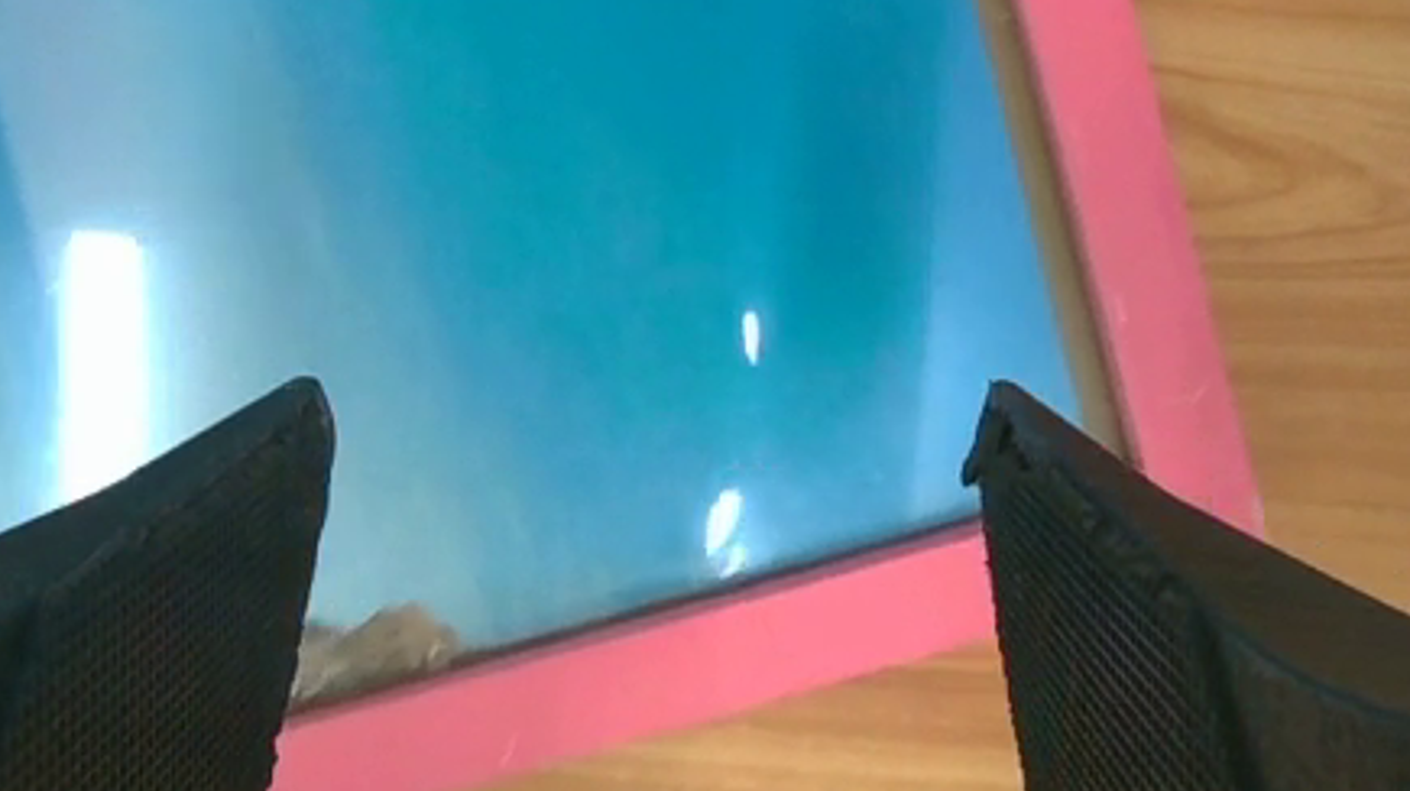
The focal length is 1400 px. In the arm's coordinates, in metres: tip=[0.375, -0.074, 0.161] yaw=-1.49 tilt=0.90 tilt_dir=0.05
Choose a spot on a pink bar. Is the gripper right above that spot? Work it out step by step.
Pink bar: at (705, 659)
Spot straight below the gripper: (649, 343)
Error right in the image ≈ 0.010 m
Error up in the image ≈ -0.060 m
Image right, in the arm's axes = (cos(yaw), sin(yaw)) = (cos(-1.49), sin(-1.49)) = (0.081, -0.997)
Image up, in the arm's axes = (-sin(yaw), cos(yaw)) = (0.997, 0.081)
Move = error right × image right + error up × image up = 0.010 × (0.081, -0.997) + (-0.060) × (0.997, 0.081) = (-0.059, -0.015) m
Target = tip + move = (0.375, -0.074) + (-0.059, -0.015) = (0.316, -0.089) m
Length of the move = √((-0.059)² + (-0.015)²) = 0.061 m
Lined up (within 0.02 m)? 0.061 ≥ 0.02, so no
